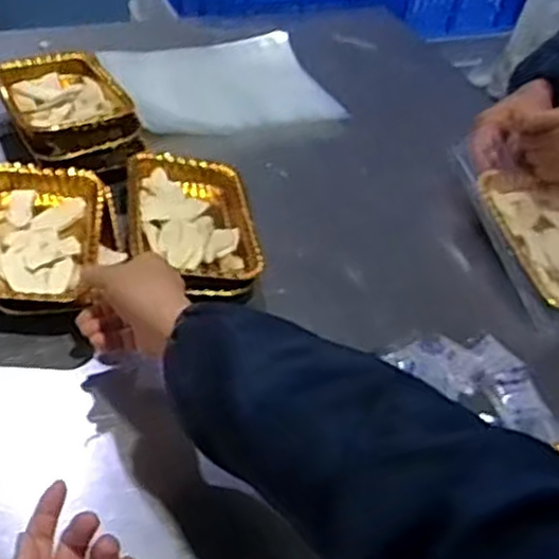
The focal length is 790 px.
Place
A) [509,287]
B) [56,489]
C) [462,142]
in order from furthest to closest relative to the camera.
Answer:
1. [462,142]
2. [509,287]
3. [56,489]

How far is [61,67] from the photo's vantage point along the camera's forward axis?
35.94 inches

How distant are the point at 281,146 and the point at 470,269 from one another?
9.89 inches

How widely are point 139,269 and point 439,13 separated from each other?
3.331 ft

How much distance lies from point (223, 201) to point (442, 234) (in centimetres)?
24.9

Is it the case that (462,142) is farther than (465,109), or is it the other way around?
(465,109)

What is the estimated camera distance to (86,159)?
0.831m

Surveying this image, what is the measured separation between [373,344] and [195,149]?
13.08 inches

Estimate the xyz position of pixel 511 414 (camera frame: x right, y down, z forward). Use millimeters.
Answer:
(191, 115, 697)

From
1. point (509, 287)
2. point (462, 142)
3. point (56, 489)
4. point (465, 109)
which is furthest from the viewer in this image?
point (465, 109)

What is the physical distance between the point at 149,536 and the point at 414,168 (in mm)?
571

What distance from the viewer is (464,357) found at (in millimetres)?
720

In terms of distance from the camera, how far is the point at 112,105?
2.723 feet

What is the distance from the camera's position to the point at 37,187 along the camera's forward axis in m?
0.768

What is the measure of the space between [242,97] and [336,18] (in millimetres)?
351

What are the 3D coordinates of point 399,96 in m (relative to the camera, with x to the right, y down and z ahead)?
(0.148, -0.233, 1.065)

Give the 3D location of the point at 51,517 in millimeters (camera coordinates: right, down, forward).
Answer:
(-140, 146, 461)

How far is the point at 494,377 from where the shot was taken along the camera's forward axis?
72.0 centimetres

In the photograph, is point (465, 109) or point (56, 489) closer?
point (56, 489)

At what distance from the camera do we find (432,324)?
0.760 metres

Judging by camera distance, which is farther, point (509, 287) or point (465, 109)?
point (465, 109)

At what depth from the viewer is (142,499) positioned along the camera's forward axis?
1.843ft

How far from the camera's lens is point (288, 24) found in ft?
3.938
